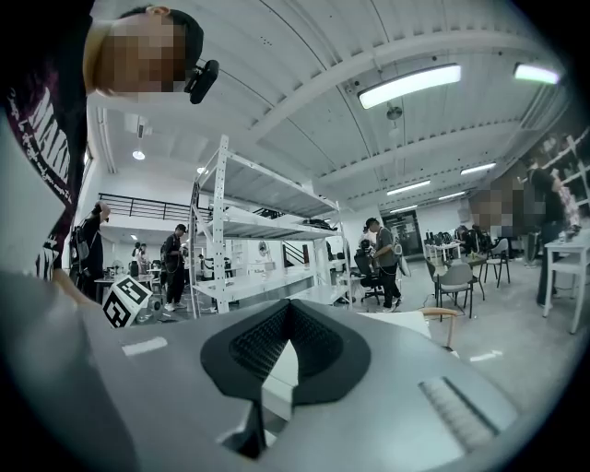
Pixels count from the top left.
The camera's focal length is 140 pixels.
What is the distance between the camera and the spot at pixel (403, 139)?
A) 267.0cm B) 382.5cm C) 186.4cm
C
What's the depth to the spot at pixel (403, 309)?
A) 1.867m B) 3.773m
A
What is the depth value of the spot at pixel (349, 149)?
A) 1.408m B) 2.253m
B
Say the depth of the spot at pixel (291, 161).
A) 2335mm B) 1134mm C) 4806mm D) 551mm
A
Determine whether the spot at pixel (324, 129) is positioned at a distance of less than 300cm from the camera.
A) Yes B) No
A
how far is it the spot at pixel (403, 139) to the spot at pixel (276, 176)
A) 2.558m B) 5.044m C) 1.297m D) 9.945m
A
